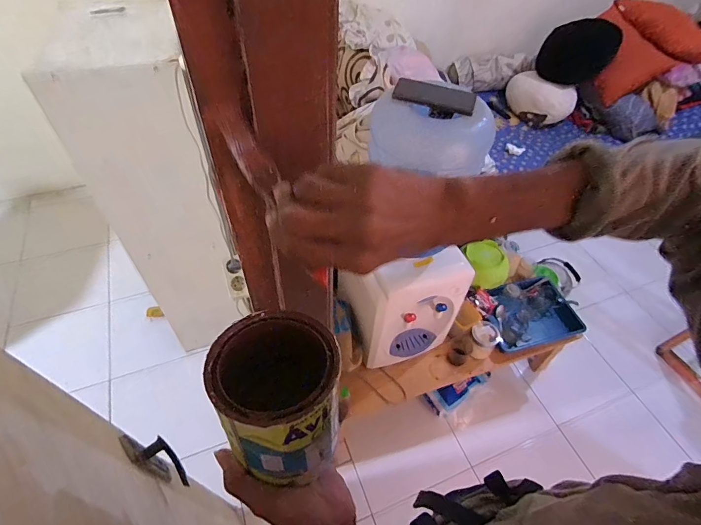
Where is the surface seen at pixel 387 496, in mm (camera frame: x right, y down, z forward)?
(134, 856, 1399)

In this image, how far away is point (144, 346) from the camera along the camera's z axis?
169.4cm

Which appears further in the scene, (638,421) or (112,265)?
(112,265)

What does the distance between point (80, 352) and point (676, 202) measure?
2.021 m

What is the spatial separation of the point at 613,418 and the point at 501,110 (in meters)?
1.937

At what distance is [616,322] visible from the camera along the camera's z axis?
188.0cm

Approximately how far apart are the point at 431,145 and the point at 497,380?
1.178 meters

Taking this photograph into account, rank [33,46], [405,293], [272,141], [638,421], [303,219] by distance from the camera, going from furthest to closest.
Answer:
[33,46] > [638,421] > [405,293] > [272,141] > [303,219]

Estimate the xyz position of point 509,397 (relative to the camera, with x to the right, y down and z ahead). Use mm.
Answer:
(666, 564, 1601)

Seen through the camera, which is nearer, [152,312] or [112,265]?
[152,312]

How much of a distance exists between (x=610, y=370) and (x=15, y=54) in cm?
327.5

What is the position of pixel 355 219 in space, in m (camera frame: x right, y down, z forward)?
(0.003, -0.028, 0.249)

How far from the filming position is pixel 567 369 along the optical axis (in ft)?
6.006

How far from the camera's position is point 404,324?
1135 mm

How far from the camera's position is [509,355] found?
1406 millimetres

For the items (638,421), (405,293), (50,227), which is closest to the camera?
(405,293)

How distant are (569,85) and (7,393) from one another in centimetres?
294.3

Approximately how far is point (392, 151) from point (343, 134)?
41.9cm

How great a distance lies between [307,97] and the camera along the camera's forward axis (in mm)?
312

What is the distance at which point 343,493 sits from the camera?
0.364 metres

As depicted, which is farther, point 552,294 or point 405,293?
point 552,294

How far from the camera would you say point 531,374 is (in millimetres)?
1714

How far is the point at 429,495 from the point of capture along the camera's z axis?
52.4 centimetres
